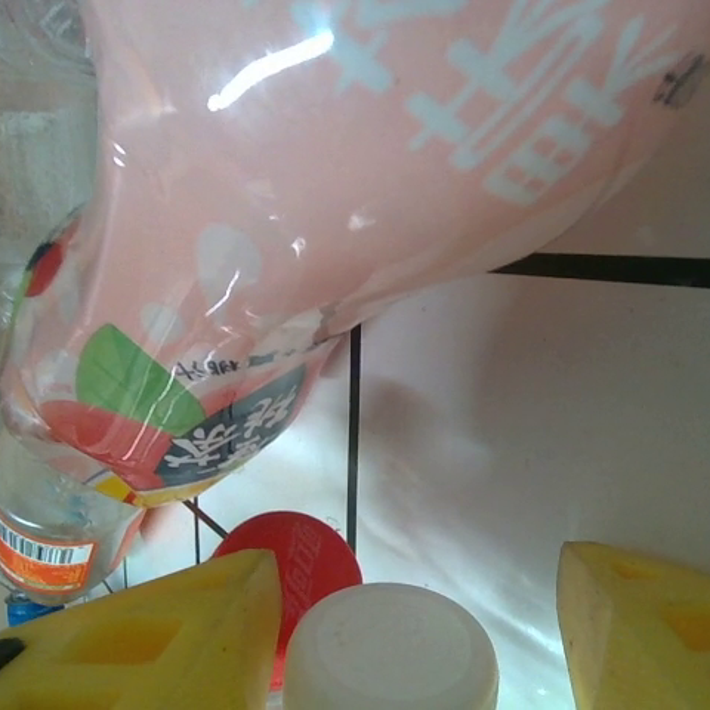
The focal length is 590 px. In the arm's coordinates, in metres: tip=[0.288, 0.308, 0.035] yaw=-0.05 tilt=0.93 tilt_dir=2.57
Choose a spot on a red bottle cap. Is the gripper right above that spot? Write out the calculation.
Red bottle cap: pixel (317, 561)
Going straight down, the gripper lands at: (418, 576)
Error right in the picture ≈ -0.024 m
Error up in the picture ≈ -0.004 m
Picture right, in the arm's axes = (cos(yaw), sin(yaw)) = (cos(-0.05), sin(-0.05)) = (0.999, -0.050)
Picture up, in the arm's axes = (-sin(yaw), cos(yaw)) = (0.050, 0.999)
Move = error right · picture right + error up · picture up = -0.024 · (0.999, -0.050) + (-0.004) · (0.050, 0.999) = (-0.024, -0.003) m
Target = tip + move = (0.288, 0.308) + (-0.024, -0.003) = (0.264, 0.305) m
Distance to move = √((-0.024)² + (-0.003)²) = 0.024 m
Lined up (within 0.02 m)? 0.024 ≥ 0.02, so no
